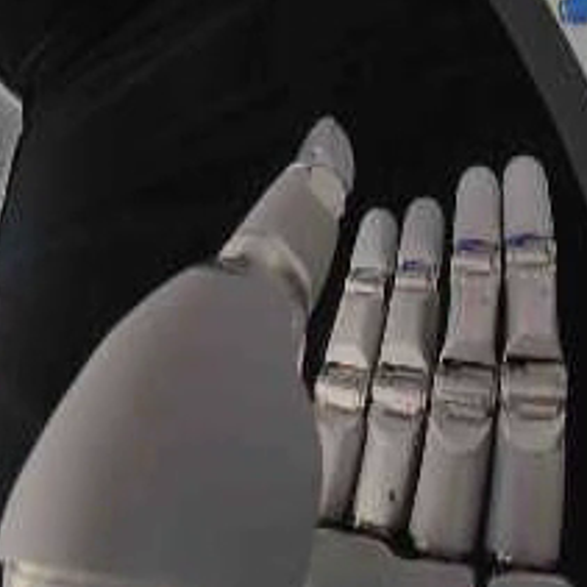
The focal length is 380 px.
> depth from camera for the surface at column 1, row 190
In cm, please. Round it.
about 135 centimeters
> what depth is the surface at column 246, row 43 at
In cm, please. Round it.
about 88 centimeters
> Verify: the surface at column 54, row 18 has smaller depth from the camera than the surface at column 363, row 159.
no
